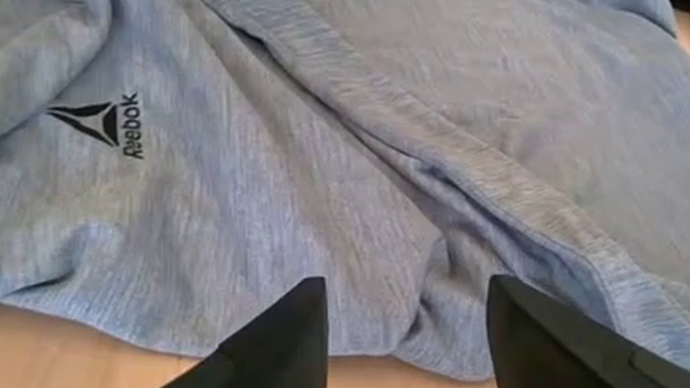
> Could you estimate how far the point at (457, 335) is from the camera?
(A) 34.0 inches
(B) 17.3 inches
(C) 8.8 inches
C
> Range to the point at (151, 306)?
(A) 7.7 inches
(B) 4.2 inches
(C) 25.4 inches
(D) 13.9 inches
A
> What's the distance from my viewpoint to the point at (397, 330)?
(A) 8.6 inches
(B) 18.1 inches
A
